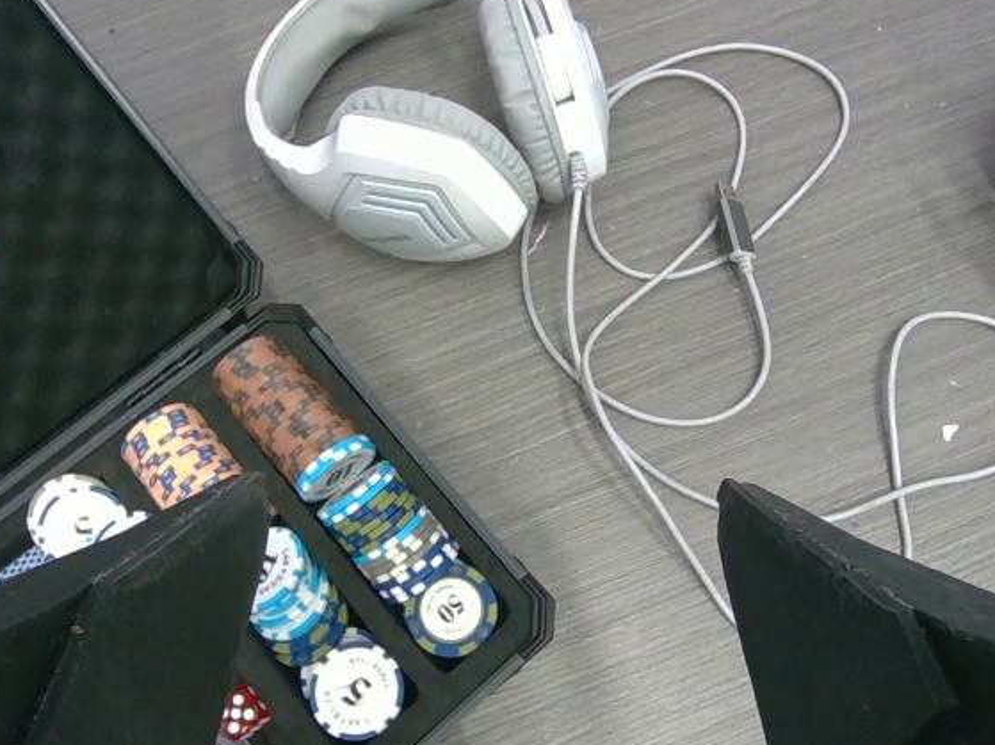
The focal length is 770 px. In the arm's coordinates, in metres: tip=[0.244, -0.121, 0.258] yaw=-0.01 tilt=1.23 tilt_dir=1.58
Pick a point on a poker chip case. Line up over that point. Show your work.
Poker chip case: pixel (2, 294)
Going straight down, the gripper lands at: (513, 605)
Error right in the image ≈ -0.235 m
Error up in the image ≈ 0.135 m
Image right, in the arm's axes = (cos(yaw), sin(yaw)) = (cos(-0.01), sin(-0.01)) = (1.000, -0.010)
Image up, in the arm's axes = (-sin(yaw), cos(yaw)) = (0.010, 1.000)
Move = error right · image right + error up · image up = -0.235 · (1.000, -0.010) + 0.135 · (0.010, 1.000) = (-0.234, 0.137) m
New position = tip + move = (0.244, -0.121) + (-0.234, 0.137) = (0.010, 0.016) m
Distance to move = √((-0.234)² + 0.137²) = 0.271 m
Lined up before the move (within 0.02 m)? 0.271 ≥ 0.02, so no
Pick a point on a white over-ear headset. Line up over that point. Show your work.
White over-ear headset: pixel (417, 176)
Going straight down, the gripper lands at: (513, 605)
Error right in the image ≈ -0.043 m
Error up in the image ≈ 0.185 m
Image right, in the arm's axes = (cos(yaw), sin(yaw)) = (cos(-0.01), sin(-0.01)) = (1.000, -0.010)
Image up, in the arm's axes = (-sin(yaw), cos(yaw)) = (0.010, 1.000)
Move = error right · image right + error up · image up = -0.043 · (1.000, -0.010) + 0.185 · (0.010, 1.000) = (-0.041, 0.185) m
New position = tip + move = (0.244, -0.121) + (-0.041, 0.185) = (0.203, 0.064) m
Distance to move = √((-0.041)² + 0.185²) = 0.189 m
Lined up before the move (within 0.02 m)? 0.189 ≥ 0.02, so no
